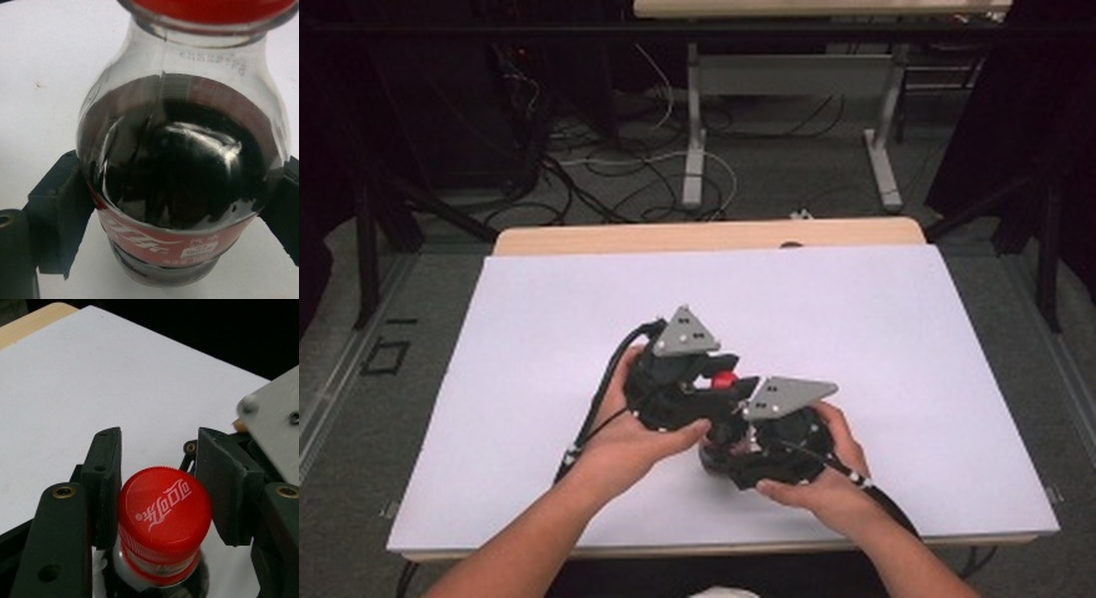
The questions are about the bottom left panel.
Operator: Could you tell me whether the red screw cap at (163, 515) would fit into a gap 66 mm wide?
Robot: yes
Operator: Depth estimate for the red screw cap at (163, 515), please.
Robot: 0.085 m
